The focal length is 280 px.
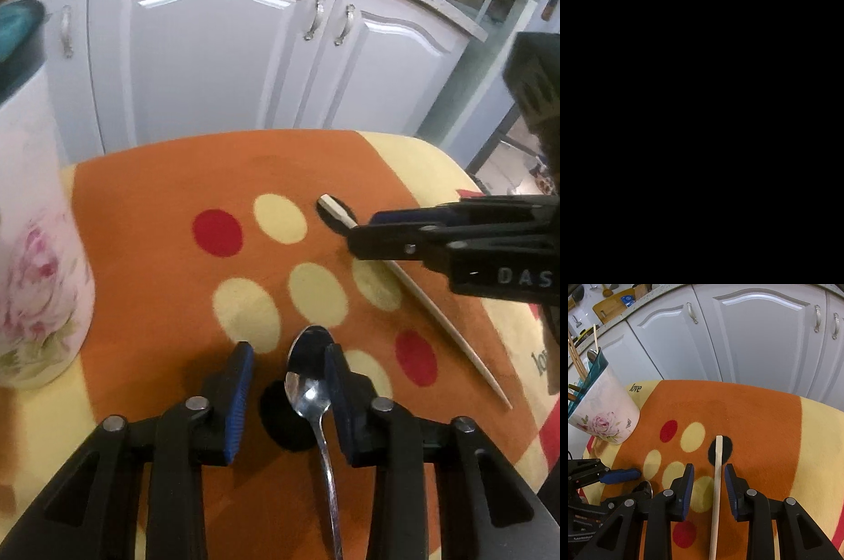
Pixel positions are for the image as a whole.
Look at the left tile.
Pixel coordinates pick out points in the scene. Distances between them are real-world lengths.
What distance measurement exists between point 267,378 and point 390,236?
3.57 inches

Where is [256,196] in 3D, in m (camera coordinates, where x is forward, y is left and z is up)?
(0.178, 0.015, 0.054)

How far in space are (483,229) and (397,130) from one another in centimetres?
82.8

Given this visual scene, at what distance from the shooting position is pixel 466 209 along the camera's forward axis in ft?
0.461

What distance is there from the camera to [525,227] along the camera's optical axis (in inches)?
3.23

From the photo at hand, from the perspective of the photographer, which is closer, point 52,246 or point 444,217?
point 52,246

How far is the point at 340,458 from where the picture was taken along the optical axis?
0.365 feet

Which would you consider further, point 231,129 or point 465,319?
point 231,129

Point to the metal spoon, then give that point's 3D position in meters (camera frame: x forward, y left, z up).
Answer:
[309,375], at (0.124, -0.013, -0.044)

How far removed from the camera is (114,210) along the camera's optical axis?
0.498 feet

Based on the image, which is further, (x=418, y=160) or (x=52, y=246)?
(x=418, y=160)

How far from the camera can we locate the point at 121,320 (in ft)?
0.401

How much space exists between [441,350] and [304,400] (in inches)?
3.80

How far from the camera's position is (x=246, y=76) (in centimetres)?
45.2

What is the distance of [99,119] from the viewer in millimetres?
399

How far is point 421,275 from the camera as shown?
0.177 meters

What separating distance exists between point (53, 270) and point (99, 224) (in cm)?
8.5

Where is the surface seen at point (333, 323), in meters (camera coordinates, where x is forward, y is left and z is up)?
(0.146, -0.028, -0.023)

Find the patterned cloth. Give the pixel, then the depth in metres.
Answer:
(181, 178), 0.174 metres
